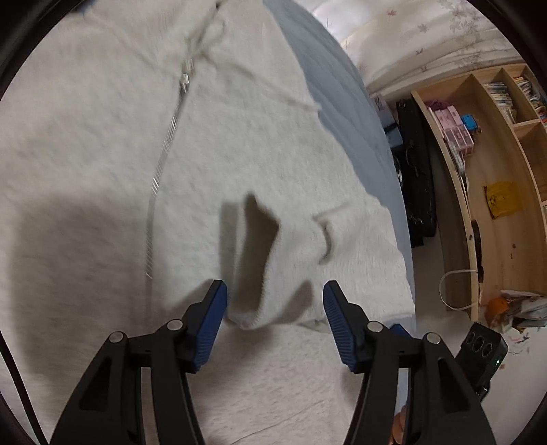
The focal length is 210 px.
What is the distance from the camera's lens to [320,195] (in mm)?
218

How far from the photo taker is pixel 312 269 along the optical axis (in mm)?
157

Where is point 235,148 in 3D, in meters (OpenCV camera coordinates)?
(-0.028, -0.063, 0.148)

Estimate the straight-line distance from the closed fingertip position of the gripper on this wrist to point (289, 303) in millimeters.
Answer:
19

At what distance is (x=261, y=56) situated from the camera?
0.182 meters

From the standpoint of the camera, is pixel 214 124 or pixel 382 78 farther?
pixel 382 78

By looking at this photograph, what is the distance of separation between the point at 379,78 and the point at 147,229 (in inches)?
49.40

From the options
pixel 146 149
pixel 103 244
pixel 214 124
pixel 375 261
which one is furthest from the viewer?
pixel 375 261

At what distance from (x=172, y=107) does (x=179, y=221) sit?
81mm

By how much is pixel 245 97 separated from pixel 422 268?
1.239 metres

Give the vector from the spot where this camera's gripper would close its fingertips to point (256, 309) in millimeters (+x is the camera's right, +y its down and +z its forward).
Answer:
(-10, 15, 3)

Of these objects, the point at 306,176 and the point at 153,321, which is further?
the point at 306,176

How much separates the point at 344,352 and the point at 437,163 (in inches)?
47.97

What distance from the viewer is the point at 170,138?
0.372ft

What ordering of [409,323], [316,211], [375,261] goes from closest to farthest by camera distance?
[316,211]
[375,261]
[409,323]

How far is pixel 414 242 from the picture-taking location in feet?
3.190

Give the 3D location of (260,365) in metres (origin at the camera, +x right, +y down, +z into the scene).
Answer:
(-0.008, 0.093, 0.129)

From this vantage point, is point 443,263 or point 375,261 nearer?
point 375,261

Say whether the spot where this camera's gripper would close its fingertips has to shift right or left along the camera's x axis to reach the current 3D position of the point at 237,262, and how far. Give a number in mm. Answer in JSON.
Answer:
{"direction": "left", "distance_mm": 22}

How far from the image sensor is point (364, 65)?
0.774 meters

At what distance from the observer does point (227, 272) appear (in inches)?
5.05

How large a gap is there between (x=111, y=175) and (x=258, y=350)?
0.143 metres

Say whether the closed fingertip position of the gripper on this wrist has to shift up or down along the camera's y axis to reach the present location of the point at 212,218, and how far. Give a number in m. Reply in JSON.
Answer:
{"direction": "up", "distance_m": 0.044}

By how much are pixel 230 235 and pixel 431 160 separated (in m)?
1.214

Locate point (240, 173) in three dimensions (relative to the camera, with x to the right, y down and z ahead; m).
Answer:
(-0.023, -0.044, 0.149)

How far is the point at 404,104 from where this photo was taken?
81.8 centimetres

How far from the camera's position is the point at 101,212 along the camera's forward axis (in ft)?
0.262
